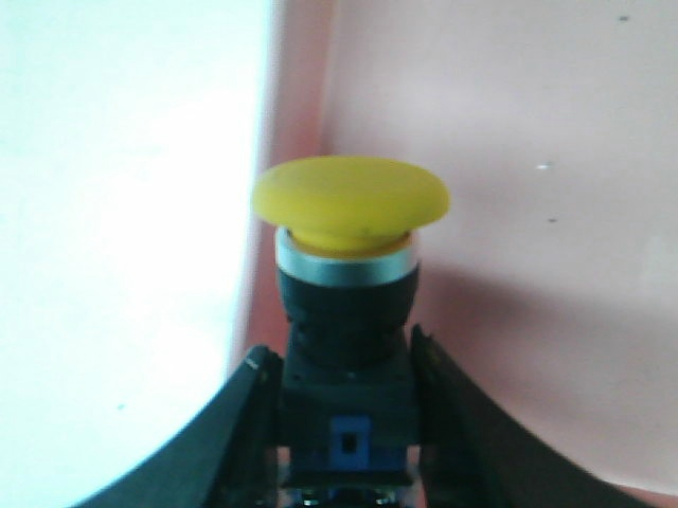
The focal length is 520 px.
Q: depth from camera for point 126,400
Measure in centimeters. Digits only.
A: 27.2
Q: What depth would a depth sensor at the camera report for point 561,304 in centimeters? Digits only.
A: 25.6
Q: Judging by depth only, is point 248,391 nearer to the viewer than point 216,68? Yes or no?
A: Yes
Q: Depth reading at point 641,312 in centimeters? Digits only.
A: 25.6
Q: How far off is point 19,84 from whoever took this picture in centimeters? Digits only.
A: 25.3
